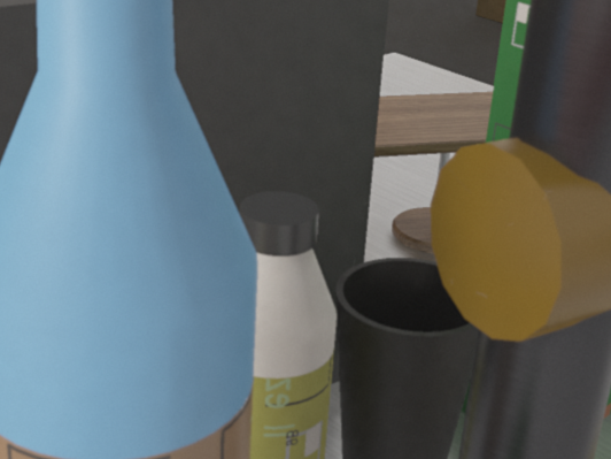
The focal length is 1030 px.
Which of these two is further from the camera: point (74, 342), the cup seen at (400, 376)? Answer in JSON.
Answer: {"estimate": "cup seen at (400, 376)"}
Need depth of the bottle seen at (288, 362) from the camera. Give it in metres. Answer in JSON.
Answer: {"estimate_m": 0.393}
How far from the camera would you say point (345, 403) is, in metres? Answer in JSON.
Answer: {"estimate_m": 0.456}
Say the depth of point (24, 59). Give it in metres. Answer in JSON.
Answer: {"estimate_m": 0.370}
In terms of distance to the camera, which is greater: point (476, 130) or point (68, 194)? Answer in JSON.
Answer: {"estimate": "point (476, 130)"}
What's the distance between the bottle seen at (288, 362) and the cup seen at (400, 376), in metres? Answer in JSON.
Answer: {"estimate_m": 0.057}
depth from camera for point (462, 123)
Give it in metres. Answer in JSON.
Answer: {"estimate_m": 0.664}
